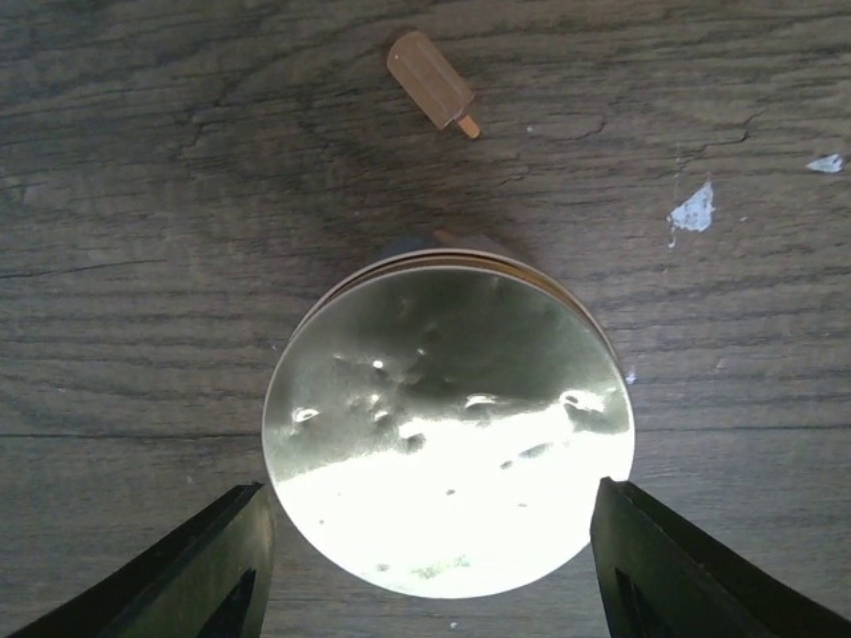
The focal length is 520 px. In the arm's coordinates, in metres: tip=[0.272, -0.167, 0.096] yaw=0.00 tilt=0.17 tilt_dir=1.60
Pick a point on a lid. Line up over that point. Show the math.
Lid: at (446, 425)
Where the gripper would land: (434, 458)
Offset right in the picture ≈ 0.002 m
Offset up in the picture ≈ 0.008 m
Picture right, in the arm's axes = (cos(yaw), sin(yaw)) = (cos(0.00), sin(0.00)) = (1.000, 0.000)
Picture up, in the arm's axes = (-sin(yaw), cos(yaw)) = (0.000, 1.000)
Move = offset right · picture right + offset up · picture up = 0.002 · (1.000, 0.000) + 0.008 · (0.000, 1.000) = (0.002, 0.008) m
Goal = tip + move = (0.272, -0.167) + (0.002, 0.008) = (0.274, -0.159) m
Distance to move = √(0.002² + 0.008²) = 0.008 m
Lined up before moving (within 0.02 m)? 0.008 < 0.02, so yes
